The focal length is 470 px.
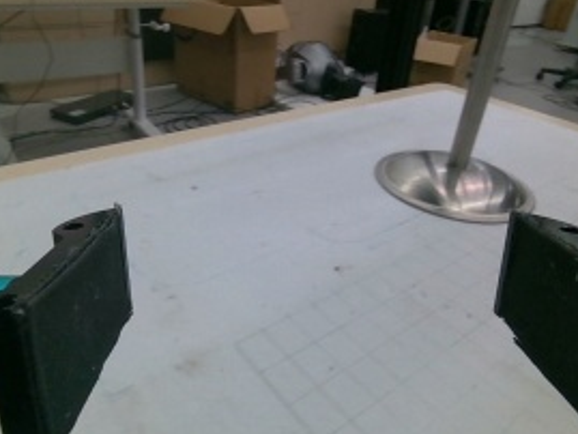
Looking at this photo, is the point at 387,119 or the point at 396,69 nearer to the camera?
the point at 387,119

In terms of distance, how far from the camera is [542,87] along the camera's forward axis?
3.573 metres

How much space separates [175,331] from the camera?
266 millimetres

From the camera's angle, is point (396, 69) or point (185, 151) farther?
point (396, 69)

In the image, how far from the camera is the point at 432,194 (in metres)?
0.432

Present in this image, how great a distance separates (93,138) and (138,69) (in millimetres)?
365

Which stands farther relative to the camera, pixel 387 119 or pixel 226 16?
pixel 226 16

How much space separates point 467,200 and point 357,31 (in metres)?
3.104

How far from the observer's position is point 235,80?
2.319m

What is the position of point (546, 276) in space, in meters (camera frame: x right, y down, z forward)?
(0.047, 0.011, 0.087)

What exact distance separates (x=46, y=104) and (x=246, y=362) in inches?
98.13

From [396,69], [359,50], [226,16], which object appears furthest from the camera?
[359,50]

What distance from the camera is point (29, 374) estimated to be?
0.060 metres

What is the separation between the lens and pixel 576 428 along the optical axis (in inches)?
9.35

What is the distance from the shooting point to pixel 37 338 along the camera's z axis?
0.061 meters

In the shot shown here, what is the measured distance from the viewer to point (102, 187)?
1.309 ft

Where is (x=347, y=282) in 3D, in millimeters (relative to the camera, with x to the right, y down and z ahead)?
(39, 44, 319)

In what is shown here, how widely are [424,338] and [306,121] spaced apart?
36.4 centimetres

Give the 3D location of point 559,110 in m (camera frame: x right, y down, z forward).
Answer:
(1.744, -0.688, 3.072)

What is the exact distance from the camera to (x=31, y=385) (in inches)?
2.41

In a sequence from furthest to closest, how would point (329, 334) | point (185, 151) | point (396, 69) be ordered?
point (396, 69) → point (185, 151) → point (329, 334)

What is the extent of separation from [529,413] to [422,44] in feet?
9.176

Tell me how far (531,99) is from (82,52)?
9.419 ft
